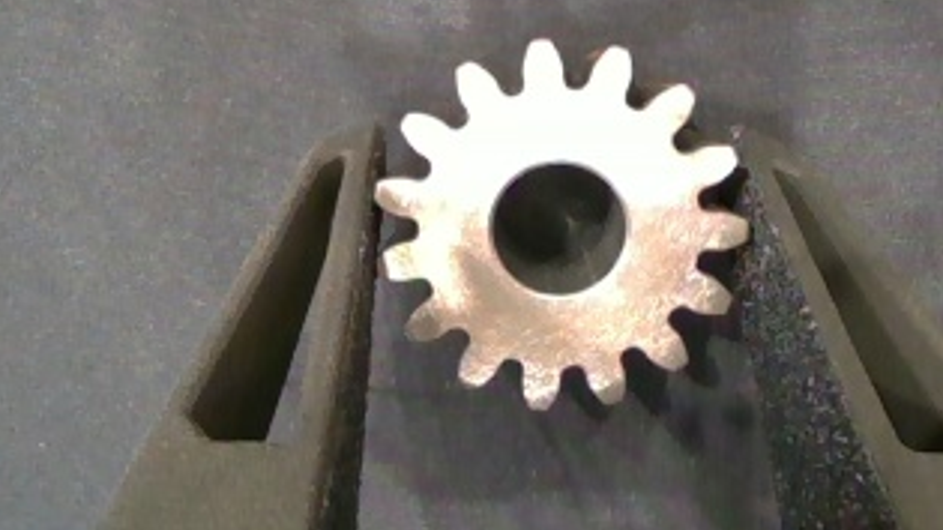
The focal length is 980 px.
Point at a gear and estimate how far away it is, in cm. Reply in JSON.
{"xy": [567, 229], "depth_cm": 13.3}
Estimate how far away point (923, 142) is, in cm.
13.4
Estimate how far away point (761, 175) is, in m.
0.114
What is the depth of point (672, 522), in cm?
14.1
